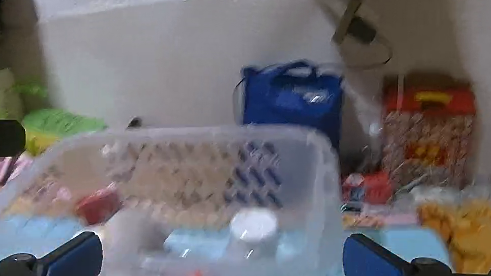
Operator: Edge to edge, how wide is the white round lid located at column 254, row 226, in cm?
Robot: 4.0 cm.
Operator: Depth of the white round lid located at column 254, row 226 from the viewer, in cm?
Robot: 30.4 cm.
